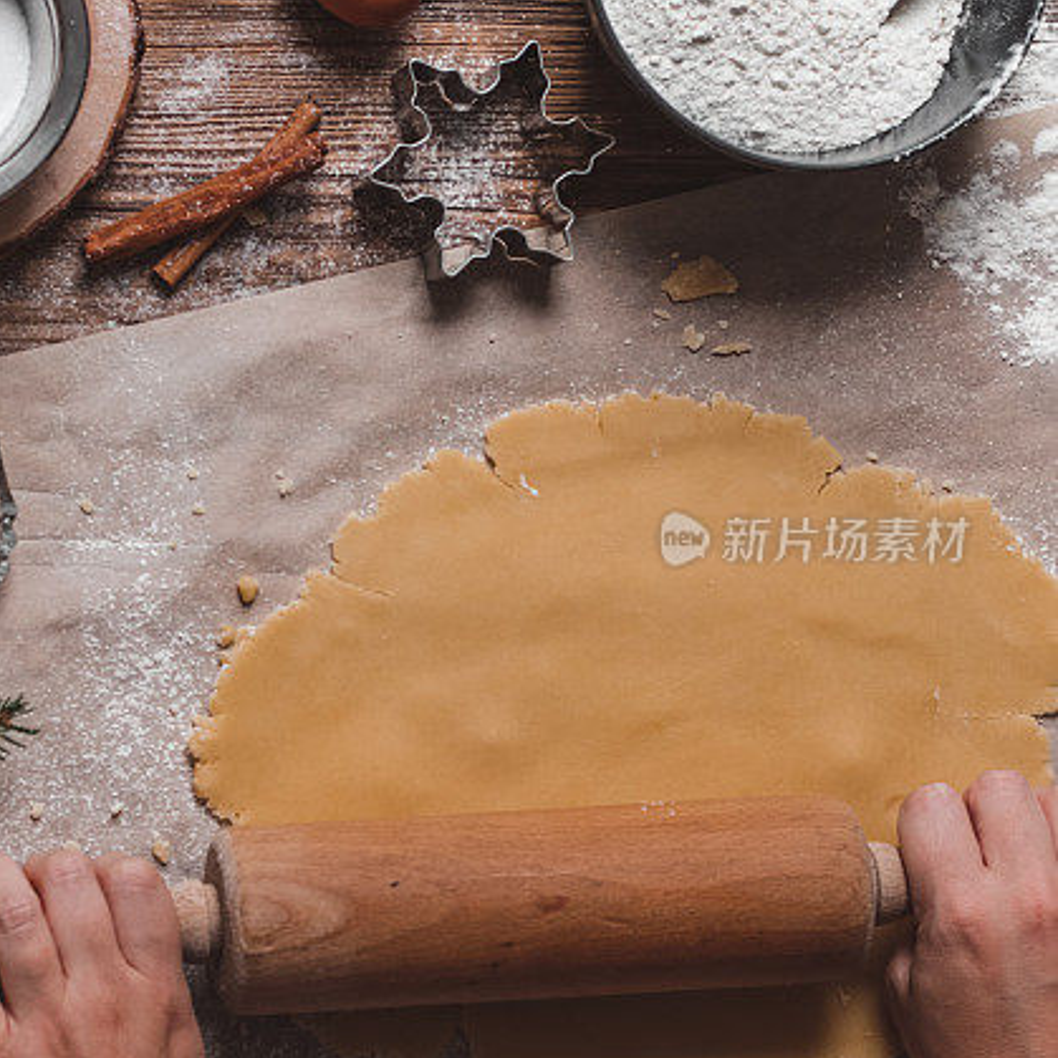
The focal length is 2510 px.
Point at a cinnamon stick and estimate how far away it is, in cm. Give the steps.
Position in the image: (213, 195)
Edges: (89, 263), (316, 137)
Size in the image = sqrt((316 - 89)^2 + (263 - 137)^2) = 260 px
Physical size: about 8.4 cm
Distance from the camera = focal length * physical size / size in the image = 2510 * 8.4 / 260 = 81.1 cm
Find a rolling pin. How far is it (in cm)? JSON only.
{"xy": [539, 905], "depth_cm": 74.8}
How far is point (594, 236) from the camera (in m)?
0.83
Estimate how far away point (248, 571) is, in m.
0.81
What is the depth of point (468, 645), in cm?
81.6
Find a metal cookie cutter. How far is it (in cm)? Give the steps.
Position in the image: (483, 170)
Edges: (397, 69), (571, 253)
Size in the image = sqrt((571 - 397)^2 + (253 - 69)^2) = 253 px
Physical size: about 8.3 cm
Distance from the camera = focal length * physical size / size in the image = 2510 * 8.3 / 253 = 82.3 cm
